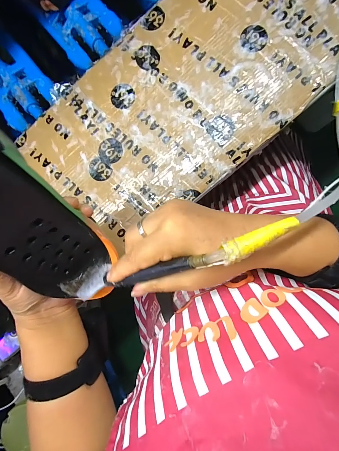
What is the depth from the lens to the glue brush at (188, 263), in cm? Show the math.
Edges: (81, 286), (286, 233)
Real size parallel to the image plane: about 16.9 cm
Apparent size = sqrt((286 - 81)^2 + (286 - 233)^2) = 212 px
Focal length: about 250 px
Distance from the camera = focal length * real size / apparent size = 250 * 16.9 / 212 = 19.9 cm
